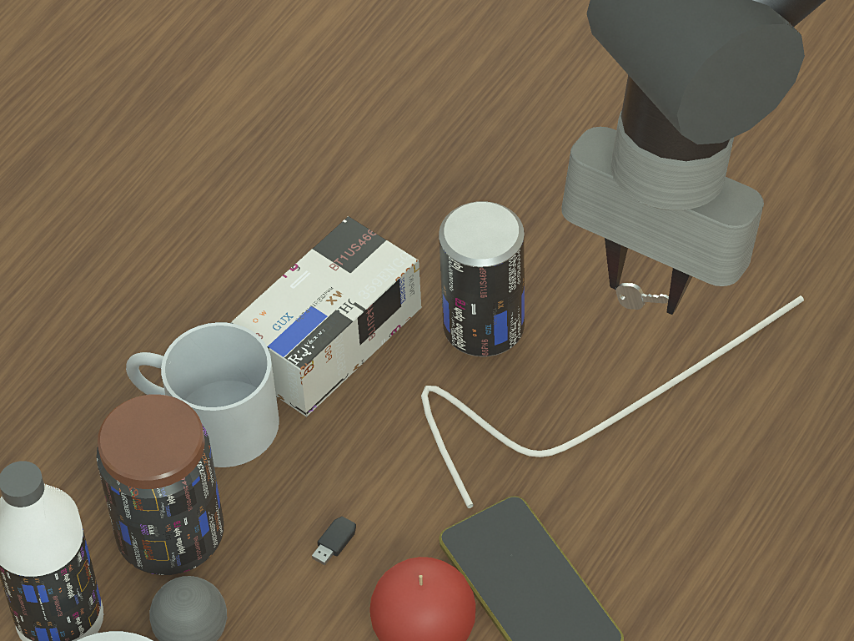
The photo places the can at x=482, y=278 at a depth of 1.9 m.
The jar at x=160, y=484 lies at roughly 1.8 m from the camera.
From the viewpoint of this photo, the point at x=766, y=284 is 2.0 m away.
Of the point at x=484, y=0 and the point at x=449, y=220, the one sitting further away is the point at x=484, y=0.
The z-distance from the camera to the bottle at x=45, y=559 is 1.7 m.
